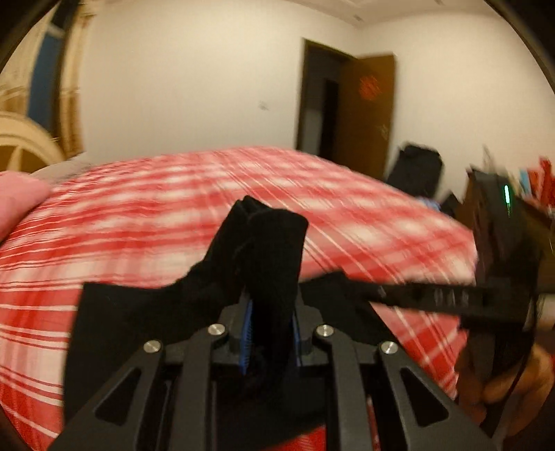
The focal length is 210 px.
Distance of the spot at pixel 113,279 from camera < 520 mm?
Yes
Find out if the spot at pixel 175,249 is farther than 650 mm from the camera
No
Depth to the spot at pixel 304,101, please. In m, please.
Approx. 2.320 m
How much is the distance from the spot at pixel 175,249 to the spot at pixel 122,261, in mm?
Approx. 90 mm
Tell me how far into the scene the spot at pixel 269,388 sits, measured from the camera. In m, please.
Approx. 0.103 m
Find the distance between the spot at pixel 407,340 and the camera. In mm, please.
Approx. 185 mm
